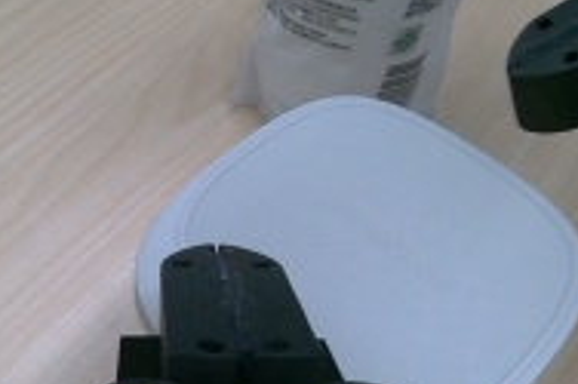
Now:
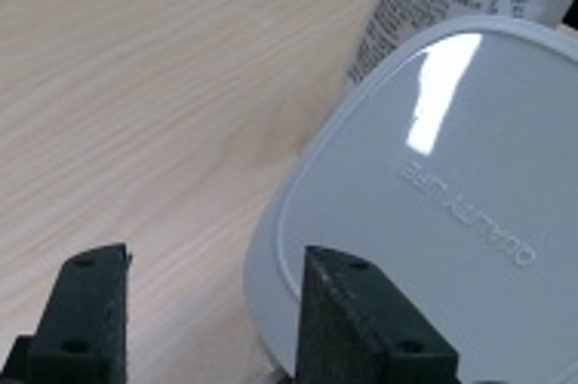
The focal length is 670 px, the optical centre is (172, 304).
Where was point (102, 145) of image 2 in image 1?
[3, 117]
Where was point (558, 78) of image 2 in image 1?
moved
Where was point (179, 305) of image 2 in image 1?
[96, 295]
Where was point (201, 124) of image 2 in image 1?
[114, 78]
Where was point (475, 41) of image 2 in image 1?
moved
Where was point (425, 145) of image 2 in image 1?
moved
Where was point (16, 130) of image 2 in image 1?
out of view
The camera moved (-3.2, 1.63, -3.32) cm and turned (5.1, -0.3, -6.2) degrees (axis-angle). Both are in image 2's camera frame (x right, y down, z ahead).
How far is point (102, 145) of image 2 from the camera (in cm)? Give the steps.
In image 1: (3, 117)
Lens distortion: small
Corrected for the turn = (3, 117) rotated by (-5.1, 0.3, 6.2) degrees = (28, 164)
Disparity in x = 28 - 102 = -74 px
Pixels from centre = 28 - 172 = -144 px
Depth = (focal length × move right - pixels from centre × move ahead) / disparity = (670 × (-3.2) - (-144) × (-3.32)) / (-74) = (-2144 - 478.08) / (-74) = -2622.08 / (-74) = 35.4 cm
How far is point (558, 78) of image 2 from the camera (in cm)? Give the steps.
In image 1: it moved, so can't triangulate
Estimated depth ≈ 15.2 cm
